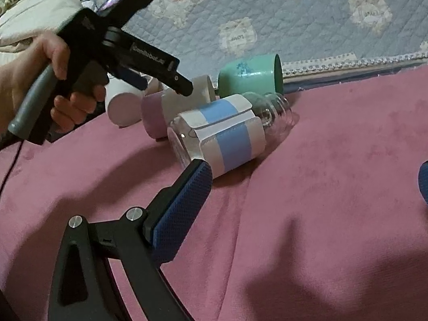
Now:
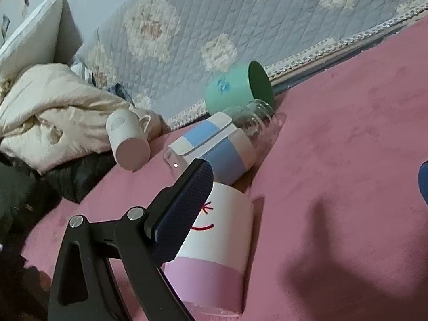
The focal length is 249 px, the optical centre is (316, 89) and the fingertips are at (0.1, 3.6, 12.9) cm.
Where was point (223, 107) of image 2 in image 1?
[241, 90]
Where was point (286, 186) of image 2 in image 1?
[299, 186]
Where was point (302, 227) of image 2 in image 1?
[314, 231]
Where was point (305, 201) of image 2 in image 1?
[320, 205]
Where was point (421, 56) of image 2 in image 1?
out of view
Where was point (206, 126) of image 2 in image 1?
[224, 105]
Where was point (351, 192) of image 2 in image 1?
[371, 205]
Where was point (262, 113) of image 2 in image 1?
[279, 107]
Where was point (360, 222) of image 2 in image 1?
[378, 234]
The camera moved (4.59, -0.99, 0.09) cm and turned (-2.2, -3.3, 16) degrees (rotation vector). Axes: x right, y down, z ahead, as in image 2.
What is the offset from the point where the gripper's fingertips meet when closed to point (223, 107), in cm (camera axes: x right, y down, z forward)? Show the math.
In image 1: (241, 90)
Lens distortion: too large to triangulate
Depth by eye ≈ 34.3 cm
Right of the camera ≈ -13.5 cm
Down from the camera ≈ 2.6 cm
From the fingertips = (right, down, depth) − fingertips = (-13.5, 2.6, 34.3) − (0.1, 3.6, 12.9) = (-13.6, -1.0, 21.4) cm
Between the fingers? no
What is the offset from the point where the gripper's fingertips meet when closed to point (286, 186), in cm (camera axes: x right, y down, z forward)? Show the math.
In image 1: (299, 186)
Lens distortion: small
Without the rotation = (299, 186) rotated by (2.2, 3.3, -16) degrees = (339, 174)
Shift in x = 339 − 286 = 53 px
Pixels from centre = 339 − 316 = 23 px
Depth = (focal length × move right − pixels from centre × move ahead) / shift = (249 × 4.59 − 23 × 0.09) / 53 = (1142.91 − 2.07) / 53 = 1140.84 / 53 = 21.5 cm
Right of the camera ≈ -2.7 cm
Down from the camera ≈ 8.9 cm
From the fingertips = (right, down, depth) − fingertips = (-2.7, 8.9, 21.5) − (0.1, 3.6, 12.9) = (-2.8, 5.3, 8.6) cm
Between the fingers? no
